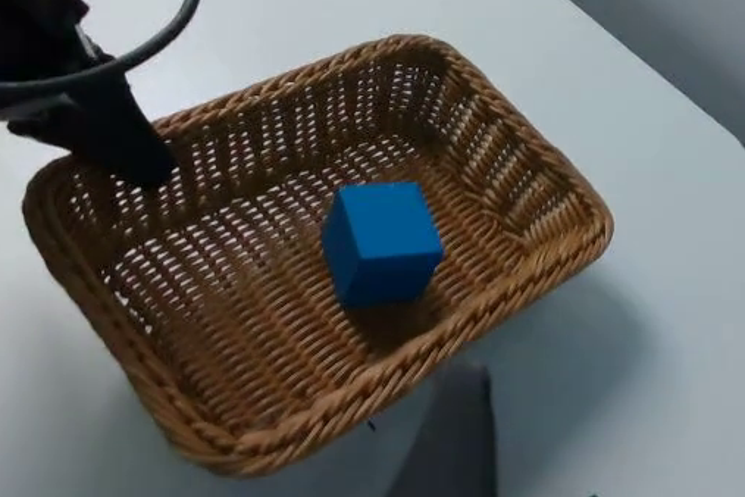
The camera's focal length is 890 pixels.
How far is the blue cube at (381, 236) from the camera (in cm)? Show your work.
Physical span ≈ 7.2 cm
Endpoints: (374, 184), (390, 302)
Span in the image = √((390 - 374)² + (302 - 184)²) = 119 px
Depth = focal length × physical span / span in the image = 890 × 7.2 / 119 = 53.8 cm
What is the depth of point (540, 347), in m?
0.550
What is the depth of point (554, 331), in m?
0.559
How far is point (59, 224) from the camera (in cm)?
47.2
